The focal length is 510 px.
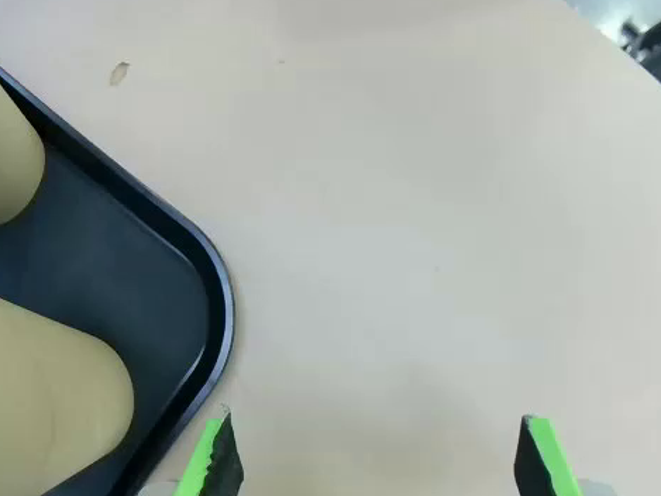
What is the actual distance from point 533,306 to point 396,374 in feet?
0.275

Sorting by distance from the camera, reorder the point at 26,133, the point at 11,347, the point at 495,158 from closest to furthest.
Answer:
1. the point at 11,347
2. the point at 26,133
3. the point at 495,158

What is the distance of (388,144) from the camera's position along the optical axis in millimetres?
275

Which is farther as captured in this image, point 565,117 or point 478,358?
point 565,117

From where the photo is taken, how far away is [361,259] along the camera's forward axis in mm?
259

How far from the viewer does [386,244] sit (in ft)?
0.858

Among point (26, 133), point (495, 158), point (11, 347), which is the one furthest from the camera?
point (495, 158)

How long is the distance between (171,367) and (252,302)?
0.052m

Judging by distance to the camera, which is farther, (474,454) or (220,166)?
(220,166)

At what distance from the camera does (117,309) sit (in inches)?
9.54

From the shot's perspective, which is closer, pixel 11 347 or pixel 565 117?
pixel 11 347

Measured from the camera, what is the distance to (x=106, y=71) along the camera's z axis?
27.7 centimetres

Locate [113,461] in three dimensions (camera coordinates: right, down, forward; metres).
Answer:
(-0.110, 0.104, 0.224)

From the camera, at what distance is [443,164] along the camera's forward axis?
27.4 cm

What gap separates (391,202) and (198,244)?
101mm

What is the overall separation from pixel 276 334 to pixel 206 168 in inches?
3.76

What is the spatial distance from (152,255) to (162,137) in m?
0.067

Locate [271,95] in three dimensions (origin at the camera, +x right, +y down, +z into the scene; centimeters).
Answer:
(-3.4, -8.6, 27.8)

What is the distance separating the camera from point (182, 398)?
9.16 inches

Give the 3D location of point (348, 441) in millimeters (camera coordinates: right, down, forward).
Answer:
(8, 94, 237)

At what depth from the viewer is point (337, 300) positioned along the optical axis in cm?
25.3

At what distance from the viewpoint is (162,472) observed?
22.8cm

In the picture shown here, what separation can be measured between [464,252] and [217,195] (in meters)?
0.133
